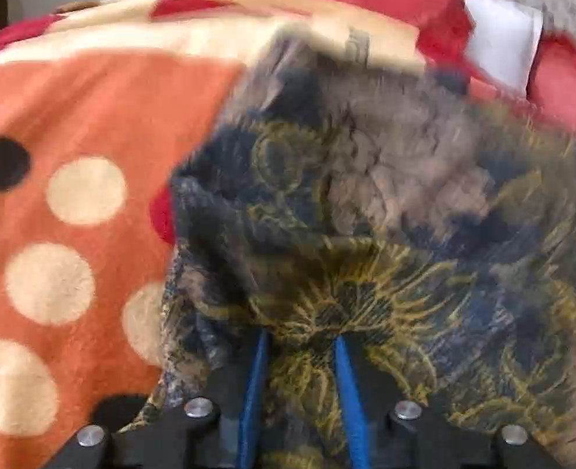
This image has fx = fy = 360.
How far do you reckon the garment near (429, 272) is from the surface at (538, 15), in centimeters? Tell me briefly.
Estimated: 82.6 centimeters.
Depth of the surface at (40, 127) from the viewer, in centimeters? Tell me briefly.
The depth is 13.7 centimeters.
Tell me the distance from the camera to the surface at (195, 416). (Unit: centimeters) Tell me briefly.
7.1 centimeters from the camera.
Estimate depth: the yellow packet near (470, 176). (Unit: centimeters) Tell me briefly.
The camera can't see the yellow packet from here.
